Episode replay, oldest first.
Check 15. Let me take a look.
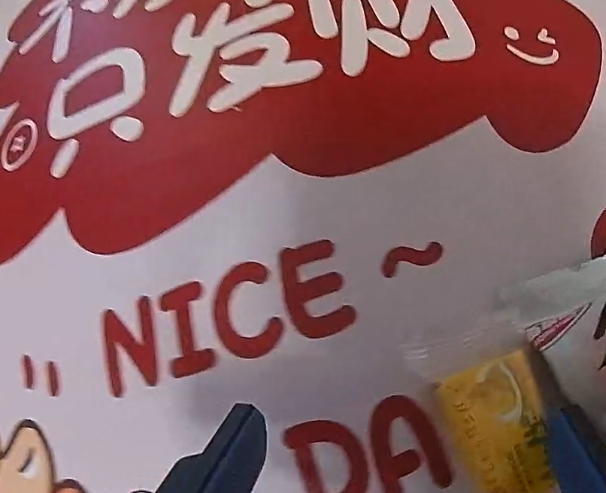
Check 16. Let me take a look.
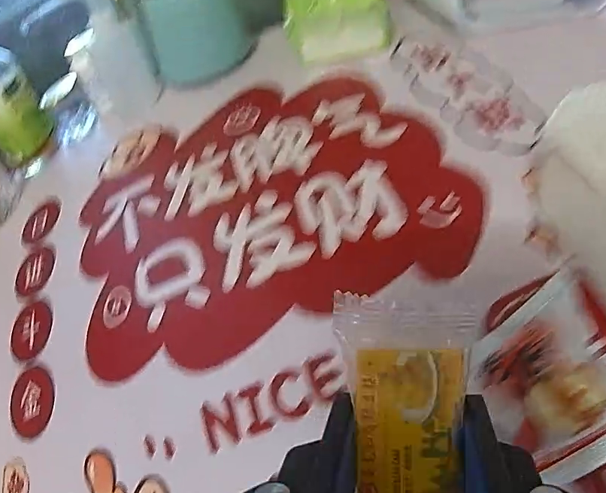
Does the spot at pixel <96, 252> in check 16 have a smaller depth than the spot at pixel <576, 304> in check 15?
No.

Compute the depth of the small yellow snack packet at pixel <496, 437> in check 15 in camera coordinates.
106 mm.

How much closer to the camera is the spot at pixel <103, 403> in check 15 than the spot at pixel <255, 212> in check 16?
210 mm.

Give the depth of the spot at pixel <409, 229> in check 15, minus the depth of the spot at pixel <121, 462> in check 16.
-108 mm.

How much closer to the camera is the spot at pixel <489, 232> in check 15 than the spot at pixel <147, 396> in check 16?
137 mm.

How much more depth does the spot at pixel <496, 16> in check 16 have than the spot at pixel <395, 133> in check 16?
71 mm.

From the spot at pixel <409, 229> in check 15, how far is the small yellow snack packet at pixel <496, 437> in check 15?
74 mm.

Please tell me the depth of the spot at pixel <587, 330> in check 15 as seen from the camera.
103 mm.

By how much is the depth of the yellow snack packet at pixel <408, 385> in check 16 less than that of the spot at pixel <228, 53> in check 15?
90 mm.

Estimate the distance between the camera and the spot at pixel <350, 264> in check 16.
306 mm.

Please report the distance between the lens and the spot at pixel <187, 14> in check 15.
214 mm.

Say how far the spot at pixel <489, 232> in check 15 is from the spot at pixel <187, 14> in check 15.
183 mm.

